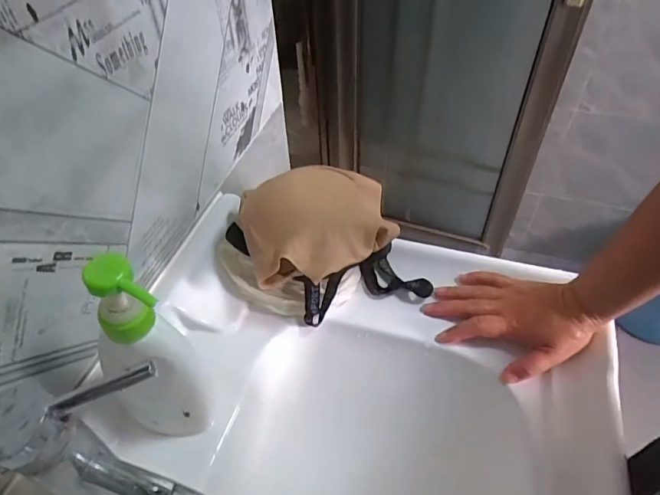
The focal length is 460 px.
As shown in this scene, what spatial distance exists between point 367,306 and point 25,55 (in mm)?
393

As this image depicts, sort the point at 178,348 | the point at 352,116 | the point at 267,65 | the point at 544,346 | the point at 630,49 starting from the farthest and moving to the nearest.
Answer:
the point at 352,116 > the point at 630,49 > the point at 267,65 > the point at 544,346 > the point at 178,348

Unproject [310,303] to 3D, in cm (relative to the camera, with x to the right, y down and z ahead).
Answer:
(-2.2, 6.2, 51.5)

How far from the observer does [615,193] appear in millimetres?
1475

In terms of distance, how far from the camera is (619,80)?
1183 millimetres

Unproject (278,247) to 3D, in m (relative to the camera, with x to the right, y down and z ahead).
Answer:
(-0.052, 0.000, 0.466)

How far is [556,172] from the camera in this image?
1.410m

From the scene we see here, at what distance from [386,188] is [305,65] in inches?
32.01

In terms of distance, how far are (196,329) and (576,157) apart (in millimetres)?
1277

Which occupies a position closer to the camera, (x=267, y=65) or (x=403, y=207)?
(x=267, y=65)

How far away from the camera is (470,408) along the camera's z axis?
52.1 centimetres

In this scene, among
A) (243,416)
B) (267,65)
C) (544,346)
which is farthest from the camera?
(267,65)

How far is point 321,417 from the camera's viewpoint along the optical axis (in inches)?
20.78

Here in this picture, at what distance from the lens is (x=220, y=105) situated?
0.566 metres

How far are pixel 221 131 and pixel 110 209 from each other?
8.26 inches

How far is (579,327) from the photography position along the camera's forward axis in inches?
18.05

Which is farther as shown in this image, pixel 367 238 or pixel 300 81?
pixel 300 81

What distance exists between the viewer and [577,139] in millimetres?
1302

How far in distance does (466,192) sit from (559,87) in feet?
1.368

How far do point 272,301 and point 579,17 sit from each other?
99.3cm

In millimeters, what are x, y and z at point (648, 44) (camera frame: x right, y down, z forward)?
(775, -496, 1116)

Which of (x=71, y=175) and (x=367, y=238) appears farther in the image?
(x=367, y=238)

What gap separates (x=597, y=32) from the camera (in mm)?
1084
